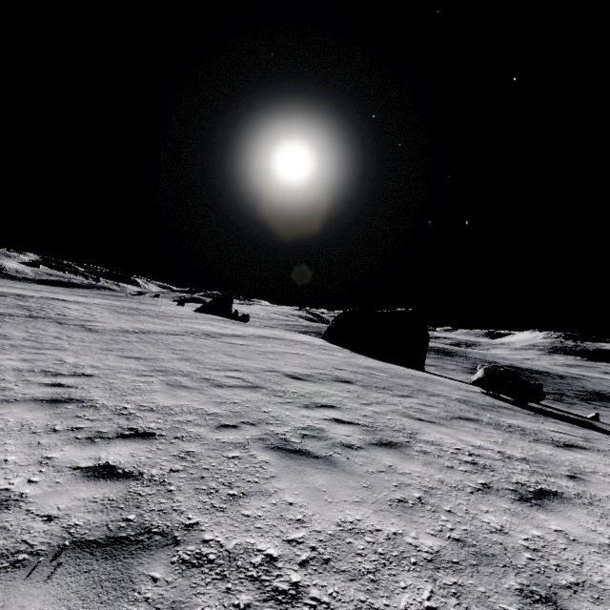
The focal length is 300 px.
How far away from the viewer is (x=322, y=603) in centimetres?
214

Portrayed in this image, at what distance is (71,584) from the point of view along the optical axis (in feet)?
6.63

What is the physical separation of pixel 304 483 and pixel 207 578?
5.29 feet

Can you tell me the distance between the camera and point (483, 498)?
3.92 metres

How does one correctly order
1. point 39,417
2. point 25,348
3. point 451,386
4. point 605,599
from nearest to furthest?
point 605,599 → point 39,417 → point 25,348 → point 451,386

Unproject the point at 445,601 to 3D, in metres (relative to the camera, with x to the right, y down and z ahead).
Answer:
(1.06, 2.24, 2.30)

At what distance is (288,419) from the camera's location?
5.88 meters

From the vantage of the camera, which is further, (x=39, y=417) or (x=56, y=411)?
(x=56, y=411)

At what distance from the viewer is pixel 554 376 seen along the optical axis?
69875mm

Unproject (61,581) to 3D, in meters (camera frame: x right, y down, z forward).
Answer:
(-1.62, 1.84, 2.03)

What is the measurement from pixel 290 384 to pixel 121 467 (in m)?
5.92

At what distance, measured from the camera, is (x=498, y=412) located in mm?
9859

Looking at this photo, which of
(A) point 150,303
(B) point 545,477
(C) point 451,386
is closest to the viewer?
(B) point 545,477

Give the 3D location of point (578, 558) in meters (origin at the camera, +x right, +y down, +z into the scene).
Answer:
(2.70, 2.50, 3.01)

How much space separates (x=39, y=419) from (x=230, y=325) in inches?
1114

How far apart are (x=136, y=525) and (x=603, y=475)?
7449 millimetres

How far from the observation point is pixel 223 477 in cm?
353

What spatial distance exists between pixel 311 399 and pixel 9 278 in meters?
101

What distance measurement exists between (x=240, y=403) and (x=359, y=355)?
18363 mm

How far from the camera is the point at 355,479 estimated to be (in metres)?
3.92

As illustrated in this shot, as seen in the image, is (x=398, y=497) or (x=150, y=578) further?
(x=398, y=497)

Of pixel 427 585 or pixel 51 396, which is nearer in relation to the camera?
pixel 427 585

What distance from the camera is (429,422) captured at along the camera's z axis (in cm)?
717
